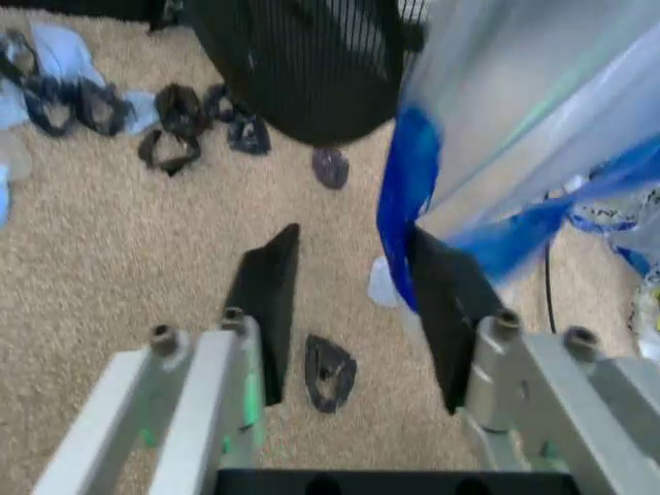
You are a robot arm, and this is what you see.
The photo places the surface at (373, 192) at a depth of 50.9 centimetres.
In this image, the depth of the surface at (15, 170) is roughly 30.7 centimetres.
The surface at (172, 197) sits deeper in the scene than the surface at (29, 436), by 11.8 centimetres.
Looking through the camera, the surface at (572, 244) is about 69.5 centimetres away.
